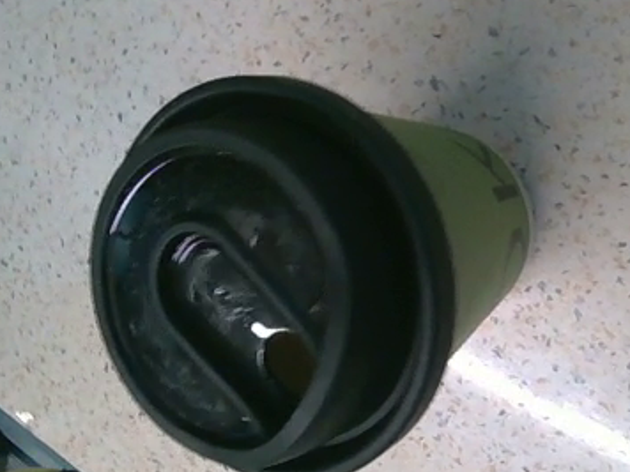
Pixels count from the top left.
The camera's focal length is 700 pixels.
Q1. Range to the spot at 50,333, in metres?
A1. Roughly 0.381 m from the viewpoint.

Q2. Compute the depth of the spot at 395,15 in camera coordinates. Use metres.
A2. 0.241 m.

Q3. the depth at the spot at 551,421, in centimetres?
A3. About 23.1 cm from the camera.

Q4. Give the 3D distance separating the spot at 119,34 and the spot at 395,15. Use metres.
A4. The distance is about 0.137 m.

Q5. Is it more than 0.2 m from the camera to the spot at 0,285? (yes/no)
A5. Yes.

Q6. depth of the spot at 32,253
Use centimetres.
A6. The spot at 32,253 sits about 37.8 cm away.

